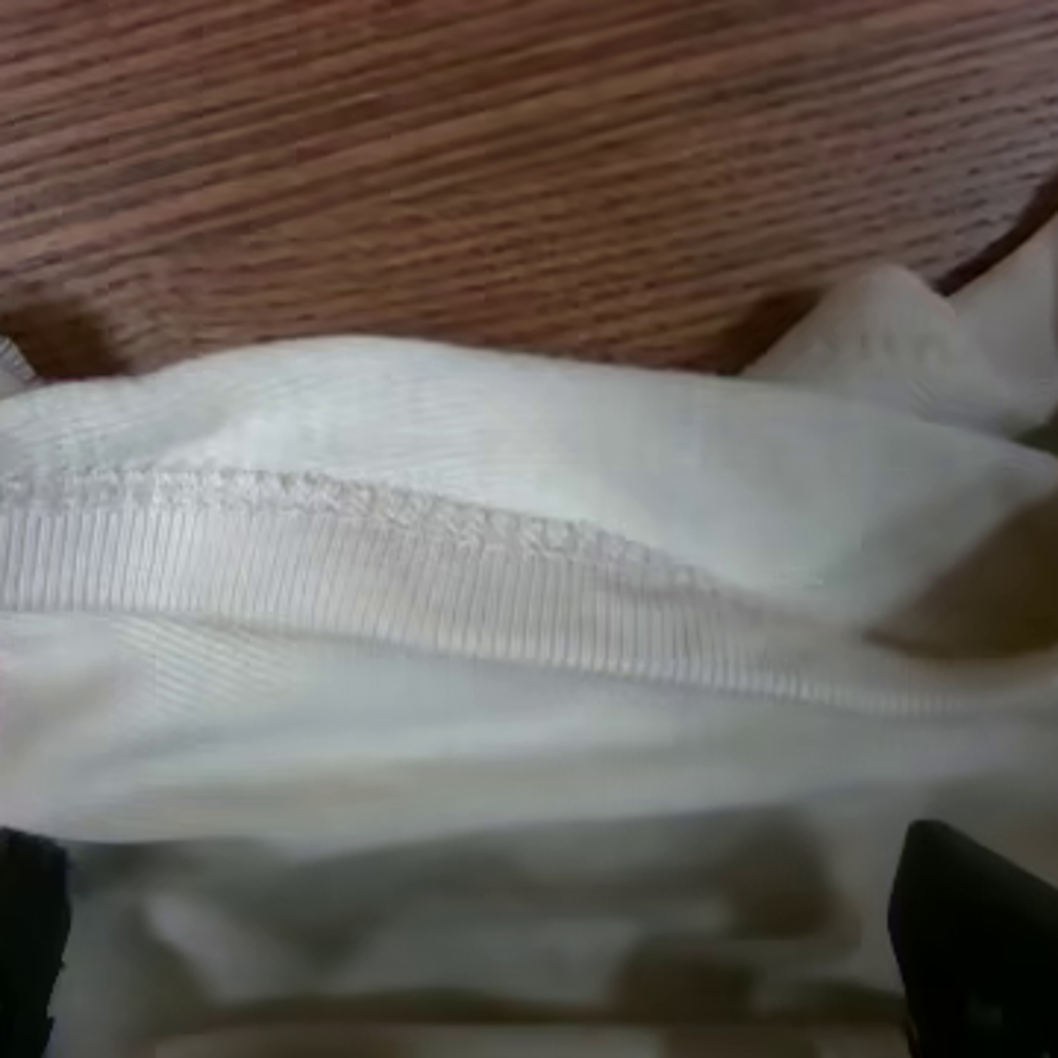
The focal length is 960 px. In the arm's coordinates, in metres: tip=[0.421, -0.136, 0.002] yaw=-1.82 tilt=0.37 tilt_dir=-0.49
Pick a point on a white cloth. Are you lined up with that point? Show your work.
White cloth: at (521, 648)
Where the gripper would land: (472, 840)
Error right in the image ≈ 0.005 m
Error up in the image ≈ 0.023 m
Image right, in the arm's axes = (cos(yaw), sin(yaw)) = (cos(-1.82), sin(-1.82)) = (-0.247, -0.969)
Image up, in the arm's axes = (-sin(yaw), cos(yaw)) = (0.969, -0.247)
Move = error right × image right + error up × image up = 0.005 × (-0.247, -0.969) + 0.023 × (0.969, -0.247) = (0.021, -0.011) m
Goal = tip + move = (0.421, -0.136) + (0.021, -0.011) = (0.442, -0.147) m
Length of the move = √(0.021² + (-0.011)²) = 0.024 m
Lined up (within 0.02 m)? 0.024 ≥ 0.02, so no
